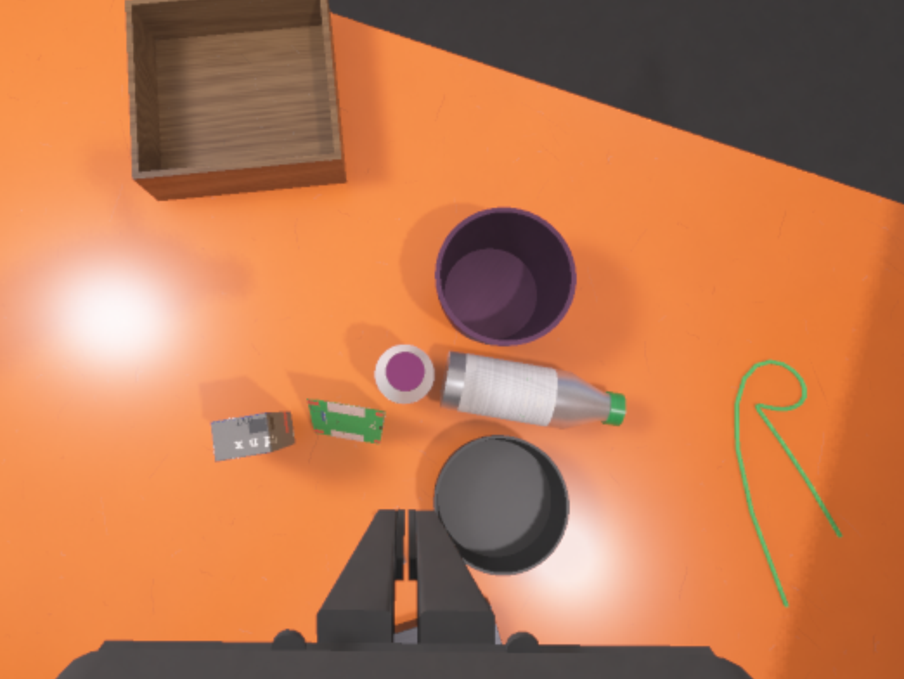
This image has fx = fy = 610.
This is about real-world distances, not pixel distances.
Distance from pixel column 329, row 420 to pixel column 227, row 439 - 9.6 cm
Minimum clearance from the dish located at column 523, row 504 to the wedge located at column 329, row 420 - 6.0 cm
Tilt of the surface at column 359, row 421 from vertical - 19°
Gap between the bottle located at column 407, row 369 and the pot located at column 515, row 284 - 3.4 cm
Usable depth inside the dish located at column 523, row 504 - 4.0 cm
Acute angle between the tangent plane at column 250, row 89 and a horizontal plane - 0°
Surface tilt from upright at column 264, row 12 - 0°
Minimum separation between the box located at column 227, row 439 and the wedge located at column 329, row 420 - 1.9 cm
